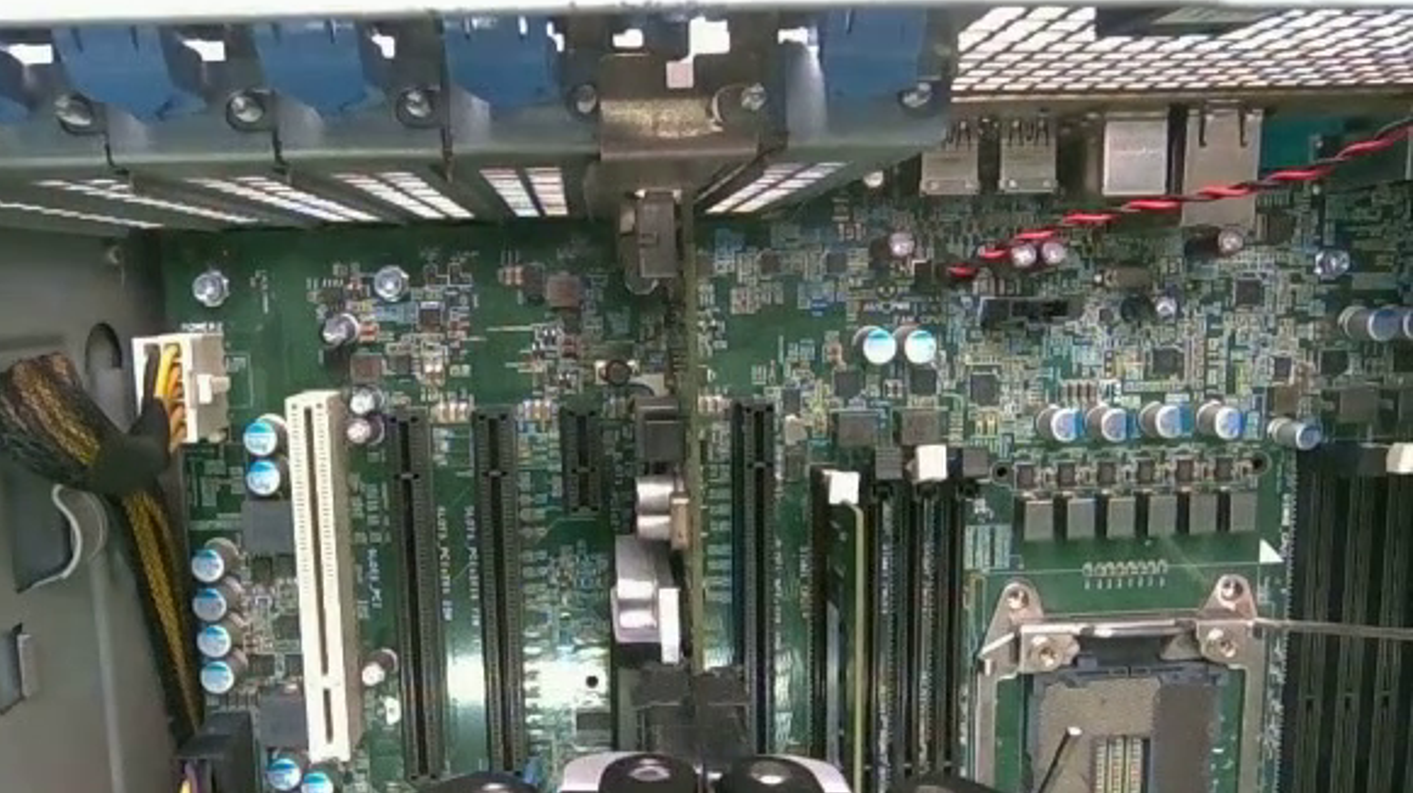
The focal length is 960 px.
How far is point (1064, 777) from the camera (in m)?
0.246
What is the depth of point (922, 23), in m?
0.104
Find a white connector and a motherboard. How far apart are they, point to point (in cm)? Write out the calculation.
White connector: pixel (319, 453), depth ≈ 21.7 cm
Motherboard: pixel (988, 516), depth ≈ 23.9 cm
Difference across the image ≈ 16.1 cm
Depth difference = 23.9 − 21.7 = 2.2 cm
Distance = √(difference across the image² + depth difference²) = √(16.1² + 2.2²) = 16.2 cm
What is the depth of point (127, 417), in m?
0.216
